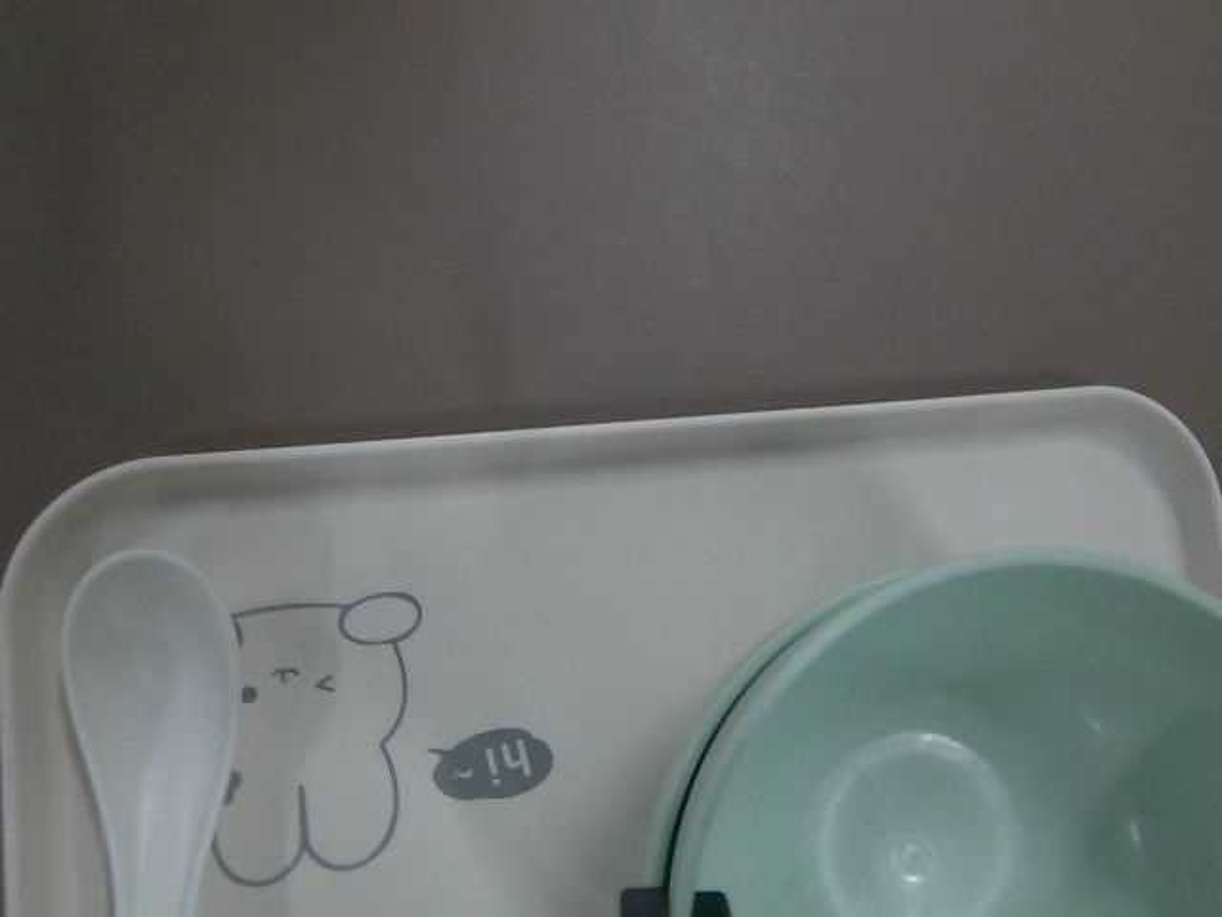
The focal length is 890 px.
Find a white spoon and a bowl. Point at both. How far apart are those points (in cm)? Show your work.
White spoon: at (149, 644), depth ≈ 19.4 cm
Bowl: at (986, 736), depth ≈ 20.1 cm
Difference in the image plane ≈ 18.7 cm
Depth difference = 20.1 - 19.4 = 0.7 cm
Distance = √(difference in the image plane² + depth difference²) = √(18.7² + 0.7²) = 18.7 cm
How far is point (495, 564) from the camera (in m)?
0.223
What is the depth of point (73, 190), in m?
0.220
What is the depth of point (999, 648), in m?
0.189
